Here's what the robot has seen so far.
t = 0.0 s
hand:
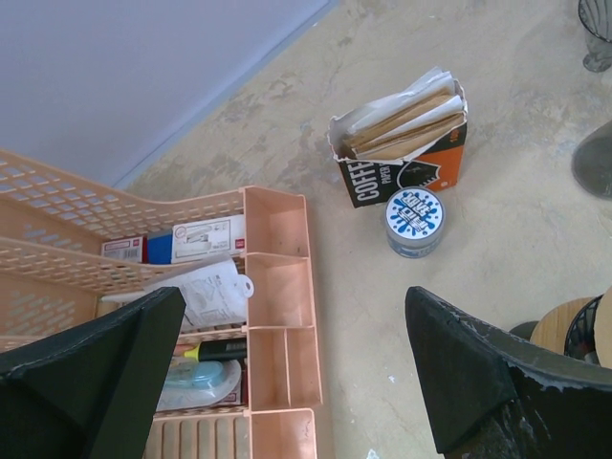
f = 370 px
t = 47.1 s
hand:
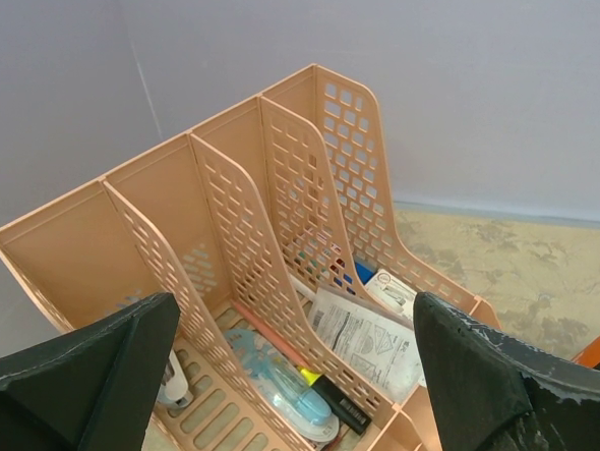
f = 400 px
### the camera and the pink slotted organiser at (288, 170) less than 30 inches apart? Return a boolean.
true

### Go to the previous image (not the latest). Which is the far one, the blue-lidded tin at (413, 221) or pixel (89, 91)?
pixel (89, 91)

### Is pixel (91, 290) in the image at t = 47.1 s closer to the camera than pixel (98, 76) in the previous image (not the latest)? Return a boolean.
true

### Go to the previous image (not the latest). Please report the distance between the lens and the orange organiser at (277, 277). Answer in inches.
18.1

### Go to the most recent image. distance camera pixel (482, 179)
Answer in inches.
24.6

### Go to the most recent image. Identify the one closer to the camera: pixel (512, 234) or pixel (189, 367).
pixel (189, 367)

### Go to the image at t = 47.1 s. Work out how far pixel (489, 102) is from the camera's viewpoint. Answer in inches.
21.0

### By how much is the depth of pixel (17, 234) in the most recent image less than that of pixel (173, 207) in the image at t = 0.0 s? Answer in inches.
7.6

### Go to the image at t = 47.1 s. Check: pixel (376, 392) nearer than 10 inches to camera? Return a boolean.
false

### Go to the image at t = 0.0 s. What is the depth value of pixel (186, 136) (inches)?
23.7

